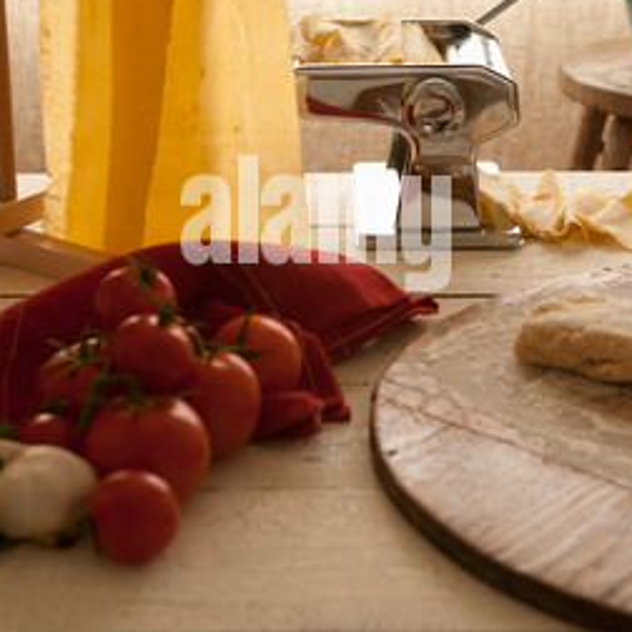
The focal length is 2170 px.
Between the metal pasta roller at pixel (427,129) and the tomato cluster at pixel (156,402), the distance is 0.4 meters.
